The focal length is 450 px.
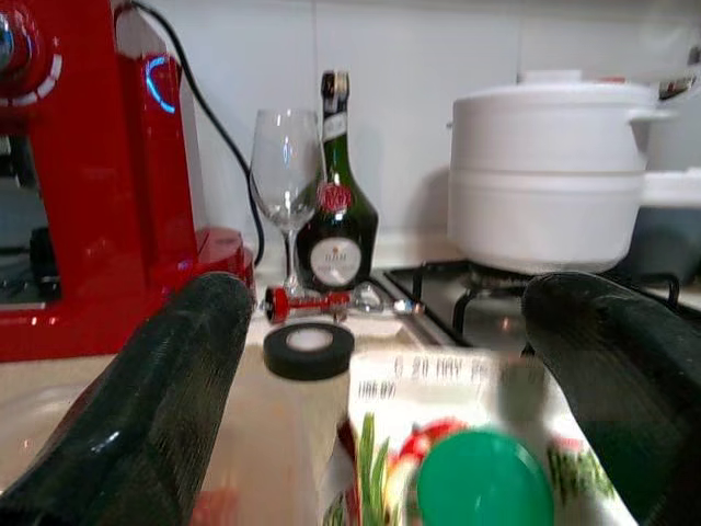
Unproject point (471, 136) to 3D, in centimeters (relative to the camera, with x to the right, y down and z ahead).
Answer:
(12.0, -12.2, 44.1)

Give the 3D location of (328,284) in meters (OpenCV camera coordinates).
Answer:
(-0.025, 0.028, 0.495)

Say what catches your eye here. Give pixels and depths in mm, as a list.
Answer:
- green-capped carton [482, 482]: 88 mm

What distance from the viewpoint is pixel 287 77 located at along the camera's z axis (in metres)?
0.55

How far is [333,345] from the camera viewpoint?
349 millimetres

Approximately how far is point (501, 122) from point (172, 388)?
1.354ft

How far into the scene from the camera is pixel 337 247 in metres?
0.48

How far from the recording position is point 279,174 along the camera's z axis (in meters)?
0.45

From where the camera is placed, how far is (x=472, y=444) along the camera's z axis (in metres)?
0.09

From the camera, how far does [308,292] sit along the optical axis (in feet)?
1.61

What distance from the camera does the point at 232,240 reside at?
0.48 meters

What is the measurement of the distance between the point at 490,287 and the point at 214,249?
0.917ft

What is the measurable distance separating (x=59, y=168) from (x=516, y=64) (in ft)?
1.87

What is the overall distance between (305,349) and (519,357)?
0.25 meters

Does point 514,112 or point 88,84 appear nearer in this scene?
point 88,84

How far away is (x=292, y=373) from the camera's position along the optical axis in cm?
32.8

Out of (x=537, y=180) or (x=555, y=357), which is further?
(x=537, y=180)

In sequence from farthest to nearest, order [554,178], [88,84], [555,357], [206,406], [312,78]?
[312,78] > [554,178] > [88,84] > [555,357] > [206,406]
